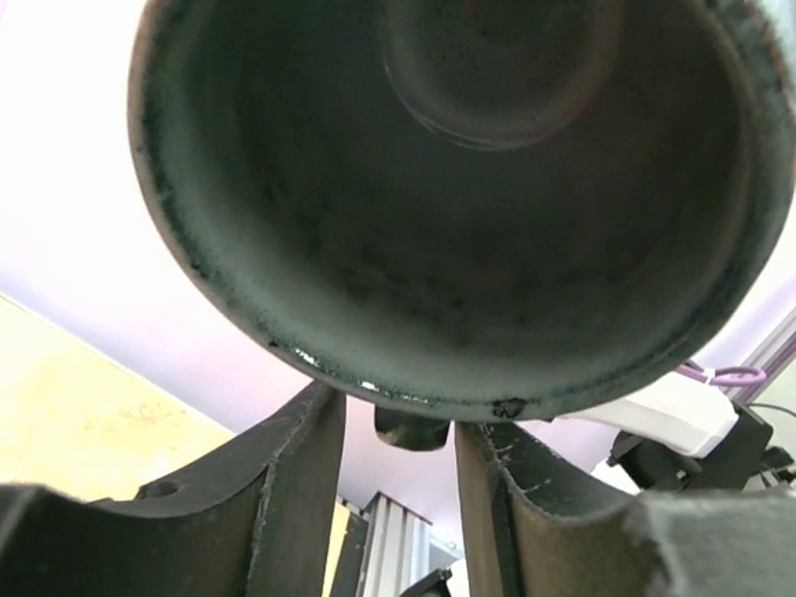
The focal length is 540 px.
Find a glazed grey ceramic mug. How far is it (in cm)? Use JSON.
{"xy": [481, 189], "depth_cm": 12.2}
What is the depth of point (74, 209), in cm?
70.3
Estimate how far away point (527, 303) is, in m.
0.10
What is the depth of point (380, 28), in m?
0.11
